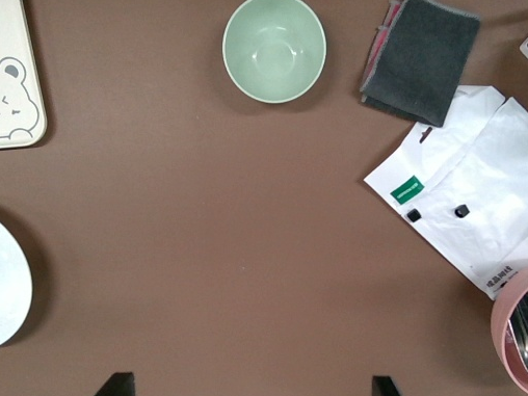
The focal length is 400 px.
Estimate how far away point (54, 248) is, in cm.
56.8
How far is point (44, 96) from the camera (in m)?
0.524
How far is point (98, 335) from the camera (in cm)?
59.7
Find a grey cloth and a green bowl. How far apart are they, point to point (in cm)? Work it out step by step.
Grey cloth: at (411, 83), depth ≈ 50.8 cm
Green bowl: at (274, 42), depth ≈ 50.3 cm
Difference in the image plane ≈ 18.0 cm
Depth difference = 50.8 − 50.3 = 0.5 cm
Distance = √(difference in the image plane² + depth difference²) = √(18.0² + 0.5²) = 18.0 cm
